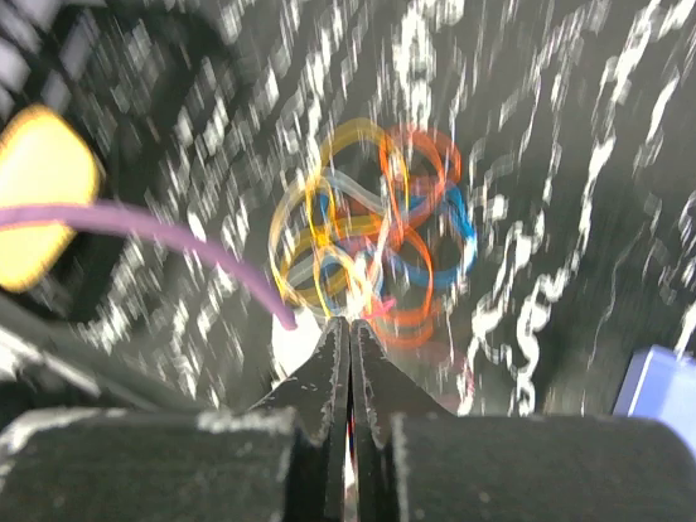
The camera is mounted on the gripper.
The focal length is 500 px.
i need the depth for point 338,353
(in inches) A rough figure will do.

4 inches

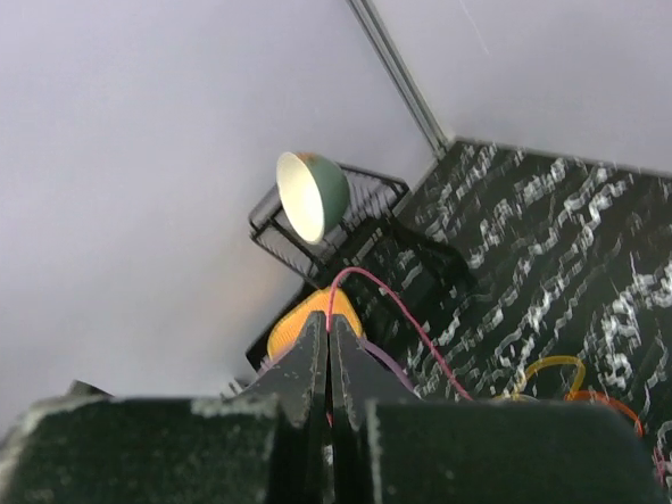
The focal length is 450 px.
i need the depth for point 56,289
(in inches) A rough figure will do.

28 inches

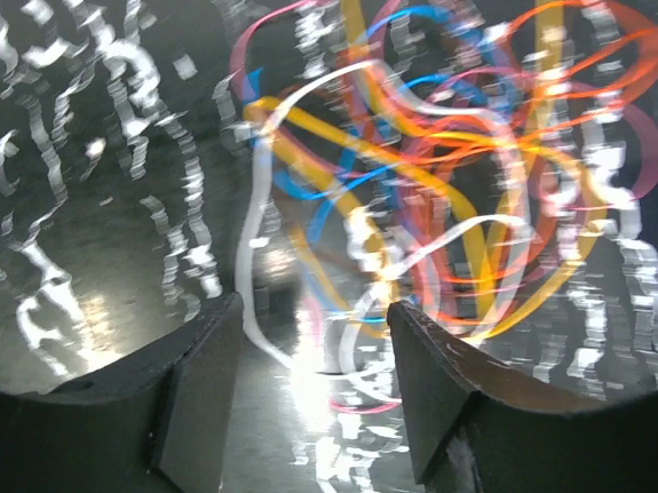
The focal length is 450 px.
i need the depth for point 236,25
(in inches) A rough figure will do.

9 inches

